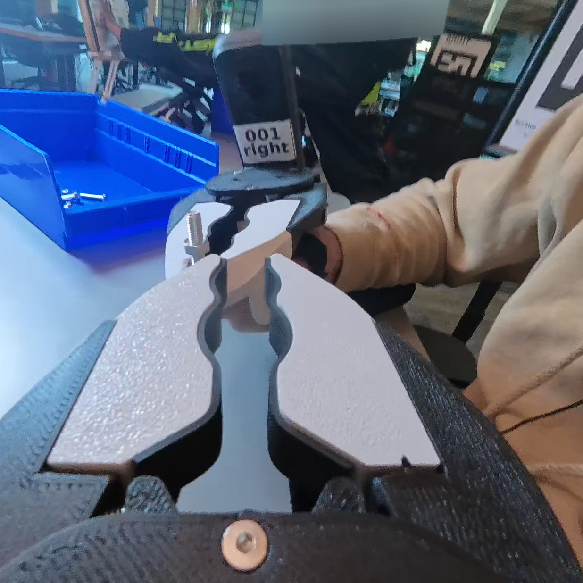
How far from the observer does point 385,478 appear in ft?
0.214

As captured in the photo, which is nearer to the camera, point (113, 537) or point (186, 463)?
point (113, 537)

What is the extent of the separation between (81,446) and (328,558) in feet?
0.141

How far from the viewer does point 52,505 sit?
2.13 inches

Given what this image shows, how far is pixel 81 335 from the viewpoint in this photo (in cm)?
28.1

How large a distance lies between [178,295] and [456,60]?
1.754 meters

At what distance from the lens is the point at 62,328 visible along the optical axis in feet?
0.926

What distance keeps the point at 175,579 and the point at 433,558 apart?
0.033 meters

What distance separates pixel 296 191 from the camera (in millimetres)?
233

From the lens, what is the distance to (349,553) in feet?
0.167

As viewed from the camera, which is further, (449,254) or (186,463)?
(449,254)

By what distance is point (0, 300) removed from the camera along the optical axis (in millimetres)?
288

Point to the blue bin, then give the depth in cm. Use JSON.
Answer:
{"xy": [88, 145], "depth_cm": 59.1}

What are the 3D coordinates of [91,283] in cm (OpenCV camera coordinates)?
(-19.1, -0.8, 33.8)

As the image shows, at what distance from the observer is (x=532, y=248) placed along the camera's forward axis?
1.226 ft

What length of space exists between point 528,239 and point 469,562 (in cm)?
37.6

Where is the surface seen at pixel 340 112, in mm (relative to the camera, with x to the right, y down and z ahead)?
(131, -519, 1116)
